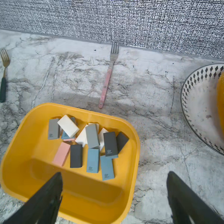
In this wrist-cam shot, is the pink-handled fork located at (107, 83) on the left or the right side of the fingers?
left
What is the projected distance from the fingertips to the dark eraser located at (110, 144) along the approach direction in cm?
13.9 centimetres
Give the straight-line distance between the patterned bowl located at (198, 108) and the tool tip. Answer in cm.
28.8 centimetres
